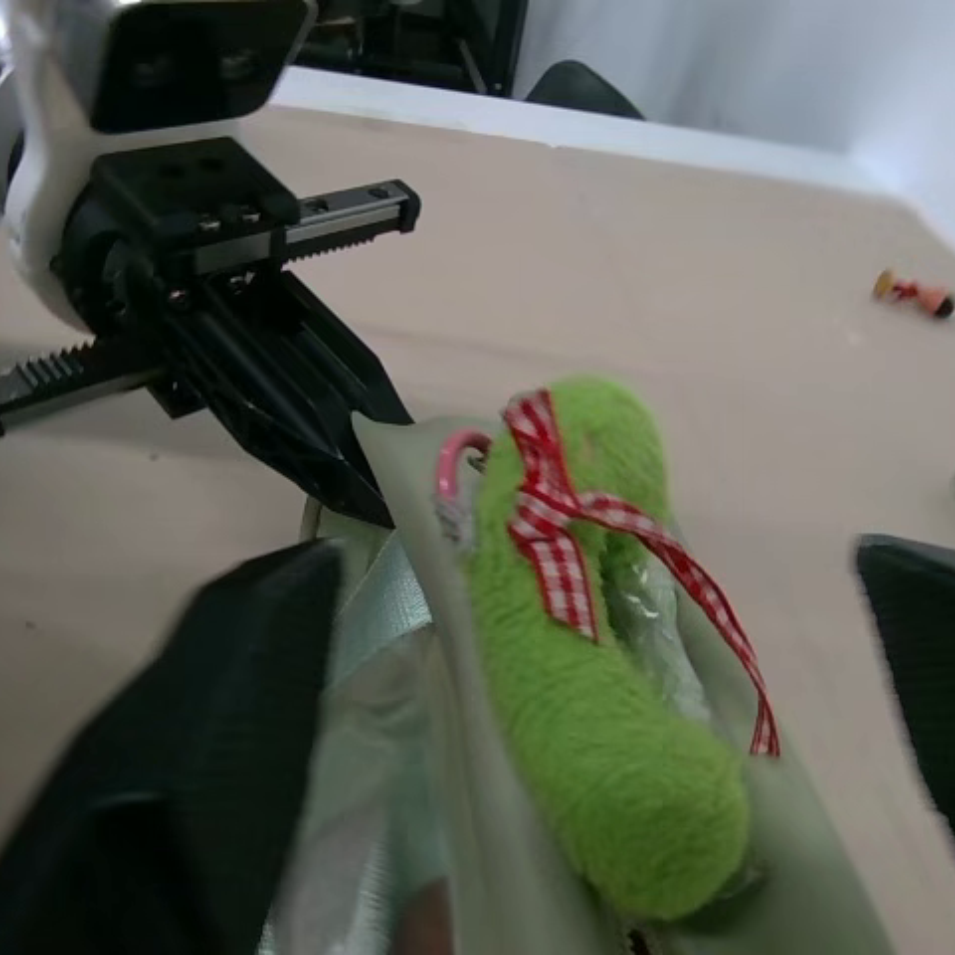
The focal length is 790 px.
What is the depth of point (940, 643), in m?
0.08
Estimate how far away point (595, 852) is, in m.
0.09
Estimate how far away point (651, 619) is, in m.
0.11
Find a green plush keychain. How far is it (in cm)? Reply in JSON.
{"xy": [635, 784], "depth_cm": 8.7}
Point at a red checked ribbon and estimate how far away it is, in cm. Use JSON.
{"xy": [550, 502], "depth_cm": 11.5}
